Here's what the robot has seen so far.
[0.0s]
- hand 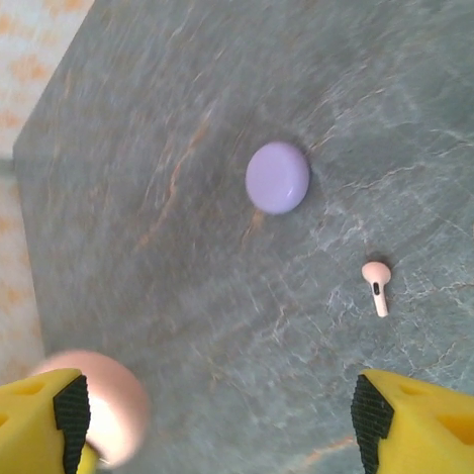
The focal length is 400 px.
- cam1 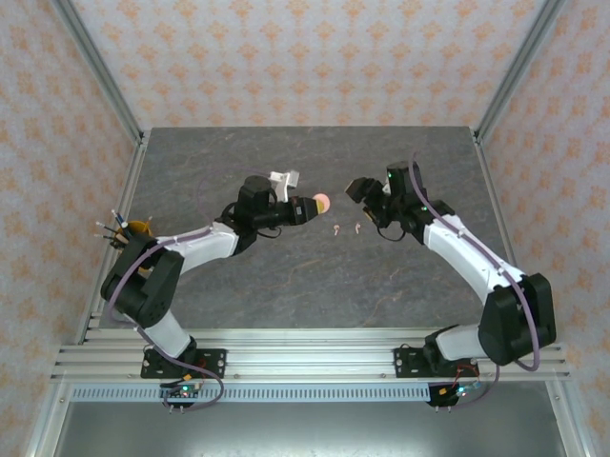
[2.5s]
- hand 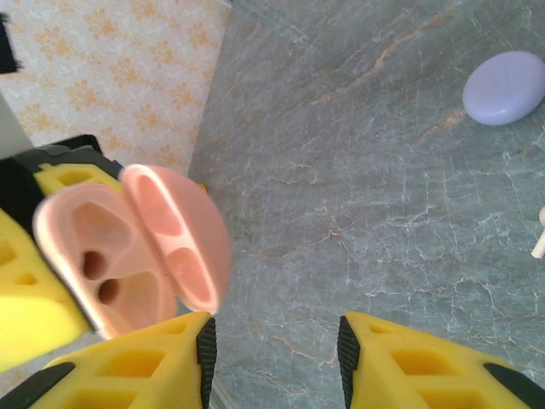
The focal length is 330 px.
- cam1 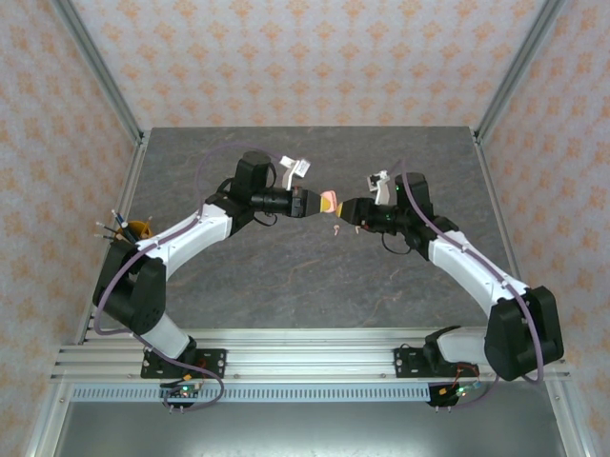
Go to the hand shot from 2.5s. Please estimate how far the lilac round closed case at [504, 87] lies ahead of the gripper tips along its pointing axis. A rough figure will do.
~0.16m.
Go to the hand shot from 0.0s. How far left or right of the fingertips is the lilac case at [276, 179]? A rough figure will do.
0.04m right.
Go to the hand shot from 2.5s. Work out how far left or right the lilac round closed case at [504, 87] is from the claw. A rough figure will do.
0.15m right.
